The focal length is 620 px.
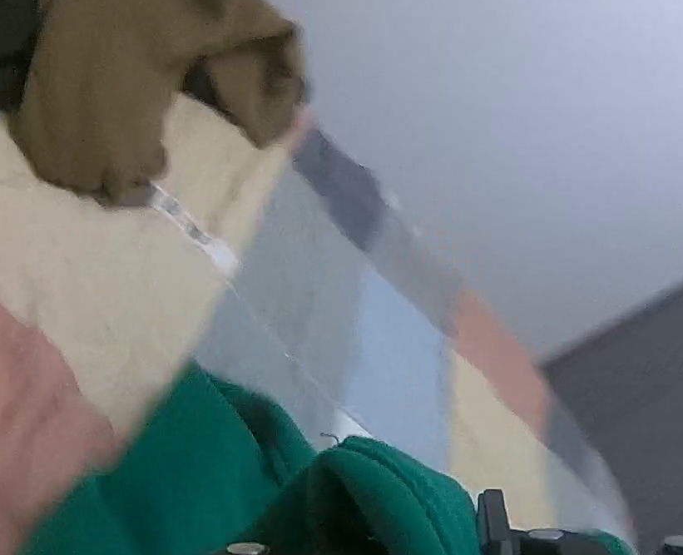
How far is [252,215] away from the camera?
619 mm

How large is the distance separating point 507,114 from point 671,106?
0.497 m

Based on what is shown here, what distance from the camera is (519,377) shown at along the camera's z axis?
2.912 ft

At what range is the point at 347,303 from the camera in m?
0.662

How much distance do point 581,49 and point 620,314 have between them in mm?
953

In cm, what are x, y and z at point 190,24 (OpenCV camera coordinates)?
(-13.5, -21.7, 49.3)

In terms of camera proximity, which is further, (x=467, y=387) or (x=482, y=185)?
(x=482, y=185)

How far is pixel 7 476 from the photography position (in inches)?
10.79

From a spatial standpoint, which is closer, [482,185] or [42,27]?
[42,27]

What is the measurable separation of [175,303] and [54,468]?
188mm

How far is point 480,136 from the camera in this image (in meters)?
1.774

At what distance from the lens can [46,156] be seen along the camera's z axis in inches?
16.22

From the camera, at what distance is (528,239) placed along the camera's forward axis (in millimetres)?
1926

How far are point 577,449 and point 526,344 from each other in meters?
1.236

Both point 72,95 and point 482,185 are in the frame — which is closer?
point 72,95

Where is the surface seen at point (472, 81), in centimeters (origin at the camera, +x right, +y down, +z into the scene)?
(34.9, -56.3, 168.8)

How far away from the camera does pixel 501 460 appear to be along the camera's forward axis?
0.724m

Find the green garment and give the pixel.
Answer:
(200, 470)
